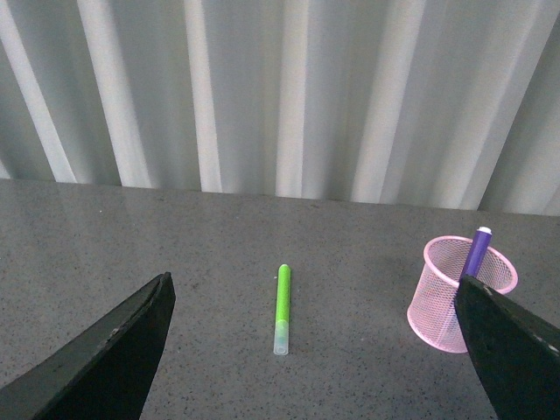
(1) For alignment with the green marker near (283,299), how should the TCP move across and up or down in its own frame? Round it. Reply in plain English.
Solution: 0.00 metres to the left and 0.24 metres down, roughly.
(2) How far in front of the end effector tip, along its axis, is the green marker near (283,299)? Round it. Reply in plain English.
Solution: Still 0.24 metres.
